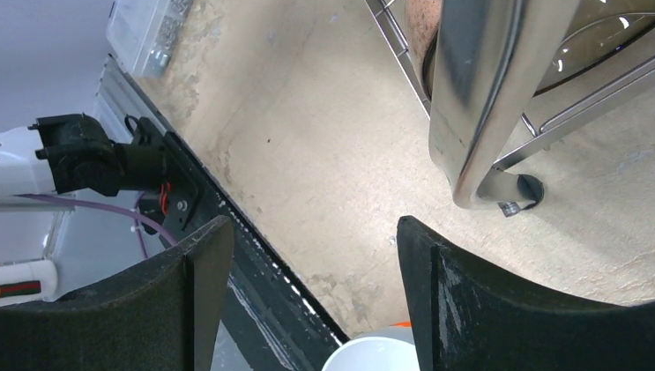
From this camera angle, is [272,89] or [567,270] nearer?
[567,270]

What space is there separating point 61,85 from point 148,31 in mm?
269

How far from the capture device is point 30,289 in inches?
29.01

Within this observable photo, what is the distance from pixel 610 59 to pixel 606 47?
0.139 feet

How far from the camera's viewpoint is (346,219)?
13.45 inches

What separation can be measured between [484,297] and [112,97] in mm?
741

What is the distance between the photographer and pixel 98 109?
705 millimetres

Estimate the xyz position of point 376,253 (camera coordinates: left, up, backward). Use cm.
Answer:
(-4.1, -5.7, -32.1)

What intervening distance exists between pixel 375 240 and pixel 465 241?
76 mm

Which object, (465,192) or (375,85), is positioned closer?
(465,192)

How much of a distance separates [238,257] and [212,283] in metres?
0.32

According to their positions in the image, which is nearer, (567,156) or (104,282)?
(104,282)

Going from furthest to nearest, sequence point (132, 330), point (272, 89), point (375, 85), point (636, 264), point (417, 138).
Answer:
point (272, 89)
point (375, 85)
point (417, 138)
point (636, 264)
point (132, 330)

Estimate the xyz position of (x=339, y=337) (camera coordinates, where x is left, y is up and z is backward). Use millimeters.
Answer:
(-11, -136, -343)

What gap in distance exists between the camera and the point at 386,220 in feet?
1.04

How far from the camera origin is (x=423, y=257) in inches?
4.47

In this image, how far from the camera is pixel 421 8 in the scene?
13.9 centimetres

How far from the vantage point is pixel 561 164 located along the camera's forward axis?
9.42 inches

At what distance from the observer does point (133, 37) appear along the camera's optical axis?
530mm

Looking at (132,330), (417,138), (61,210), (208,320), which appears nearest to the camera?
(132,330)

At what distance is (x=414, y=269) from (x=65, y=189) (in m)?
0.44

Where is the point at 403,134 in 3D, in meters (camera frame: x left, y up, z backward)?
(-0.061, 0.041, -0.309)

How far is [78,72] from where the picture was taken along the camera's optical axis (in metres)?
0.66
